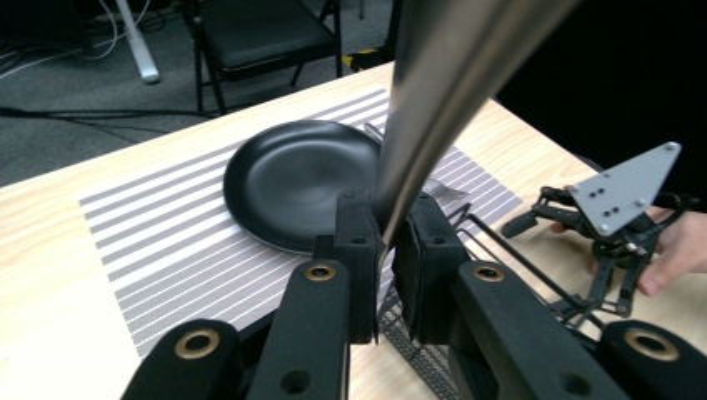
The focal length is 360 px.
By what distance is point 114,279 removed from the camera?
0.354 m

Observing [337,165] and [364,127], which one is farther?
[364,127]

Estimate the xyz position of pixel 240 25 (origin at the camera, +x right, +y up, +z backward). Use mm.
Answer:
(-345, 534, -1102)

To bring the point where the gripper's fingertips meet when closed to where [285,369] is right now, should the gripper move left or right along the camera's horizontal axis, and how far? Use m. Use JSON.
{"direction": "left", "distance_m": 0.019}

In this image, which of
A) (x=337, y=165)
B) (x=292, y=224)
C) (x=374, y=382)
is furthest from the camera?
(x=337, y=165)

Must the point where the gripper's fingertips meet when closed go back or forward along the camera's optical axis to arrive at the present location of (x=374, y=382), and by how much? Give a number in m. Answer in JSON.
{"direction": "forward", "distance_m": 0.202}

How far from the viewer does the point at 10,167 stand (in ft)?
4.033

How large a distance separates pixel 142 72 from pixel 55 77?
0.371m

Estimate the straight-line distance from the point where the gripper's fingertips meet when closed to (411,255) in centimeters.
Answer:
2.9

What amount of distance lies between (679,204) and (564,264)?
119 millimetres

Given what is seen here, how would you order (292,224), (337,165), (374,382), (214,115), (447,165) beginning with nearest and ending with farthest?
1. (374,382)
2. (292,224)
3. (337,165)
4. (447,165)
5. (214,115)

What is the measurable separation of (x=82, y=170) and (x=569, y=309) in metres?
0.562

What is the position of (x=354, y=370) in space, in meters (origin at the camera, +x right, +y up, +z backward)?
(0.001, -0.152, -0.320)

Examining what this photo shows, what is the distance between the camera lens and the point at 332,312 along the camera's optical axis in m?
0.061

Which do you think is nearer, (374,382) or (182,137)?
(374,382)

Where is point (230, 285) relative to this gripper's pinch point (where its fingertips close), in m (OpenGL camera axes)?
(-0.132, -0.078, -0.246)

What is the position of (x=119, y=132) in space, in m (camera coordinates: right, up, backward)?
(-0.893, 0.259, -1.370)

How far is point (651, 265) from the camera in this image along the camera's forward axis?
1.088 feet

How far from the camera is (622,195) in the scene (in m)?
0.301

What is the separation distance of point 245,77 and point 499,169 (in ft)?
2.684

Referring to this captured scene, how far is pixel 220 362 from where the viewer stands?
5.3 cm

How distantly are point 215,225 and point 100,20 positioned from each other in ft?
6.853

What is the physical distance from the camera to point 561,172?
506 millimetres

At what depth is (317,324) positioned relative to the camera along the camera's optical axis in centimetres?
5.8

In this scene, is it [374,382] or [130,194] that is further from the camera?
[130,194]

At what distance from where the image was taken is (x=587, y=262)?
1.352 feet

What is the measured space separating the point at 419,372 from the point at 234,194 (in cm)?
26.3
